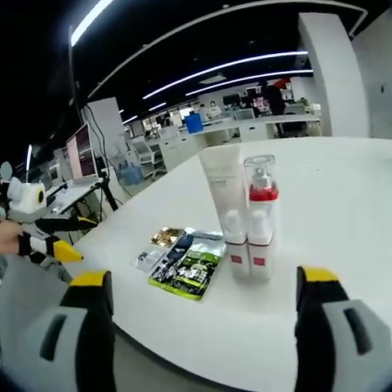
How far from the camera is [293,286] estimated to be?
0.617ft

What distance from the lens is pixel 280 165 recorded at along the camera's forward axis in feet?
1.913

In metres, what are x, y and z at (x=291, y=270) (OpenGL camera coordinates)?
(0.145, -0.113, -0.214)

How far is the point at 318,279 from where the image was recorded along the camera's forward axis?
0.232 feet

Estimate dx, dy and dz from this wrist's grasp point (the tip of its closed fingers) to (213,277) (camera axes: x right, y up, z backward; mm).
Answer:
(10, -77, -127)

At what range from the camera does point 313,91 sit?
3694 millimetres

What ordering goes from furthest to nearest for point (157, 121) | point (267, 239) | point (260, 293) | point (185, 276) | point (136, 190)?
point (157, 121) > point (136, 190) > point (185, 276) > point (260, 293) > point (267, 239)

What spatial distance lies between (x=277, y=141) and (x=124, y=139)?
12.068 ft

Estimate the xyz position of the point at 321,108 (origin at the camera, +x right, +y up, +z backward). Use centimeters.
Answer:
(200.7, 140.5, -193.4)

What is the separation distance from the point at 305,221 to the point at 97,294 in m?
0.352

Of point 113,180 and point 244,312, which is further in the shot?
point 113,180

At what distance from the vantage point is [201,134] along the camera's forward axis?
9.753 ft

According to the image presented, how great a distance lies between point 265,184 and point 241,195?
0.036 m

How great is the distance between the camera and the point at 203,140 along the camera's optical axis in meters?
3.020

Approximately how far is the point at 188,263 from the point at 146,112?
568.3 cm

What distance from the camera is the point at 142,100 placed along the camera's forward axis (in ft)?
15.544

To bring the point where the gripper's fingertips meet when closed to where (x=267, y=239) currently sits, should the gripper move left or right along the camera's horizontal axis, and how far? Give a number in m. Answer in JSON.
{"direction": "right", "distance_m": 0.064}

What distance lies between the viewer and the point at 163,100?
4842 millimetres

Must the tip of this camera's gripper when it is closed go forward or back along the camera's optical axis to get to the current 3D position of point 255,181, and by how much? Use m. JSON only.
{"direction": "forward", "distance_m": 0.072}

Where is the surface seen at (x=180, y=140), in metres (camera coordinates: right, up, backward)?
(-0.280, 0.950, -2.853)

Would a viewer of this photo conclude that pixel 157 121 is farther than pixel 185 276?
Yes

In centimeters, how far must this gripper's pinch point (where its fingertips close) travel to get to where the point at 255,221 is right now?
7.5

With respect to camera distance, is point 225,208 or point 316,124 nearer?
point 225,208

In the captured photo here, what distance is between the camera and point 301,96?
401.8 cm

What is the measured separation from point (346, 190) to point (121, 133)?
4539 millimetres

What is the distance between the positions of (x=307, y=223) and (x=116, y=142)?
4468 mm

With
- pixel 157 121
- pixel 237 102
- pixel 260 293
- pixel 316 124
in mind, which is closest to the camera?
pixel 260 293
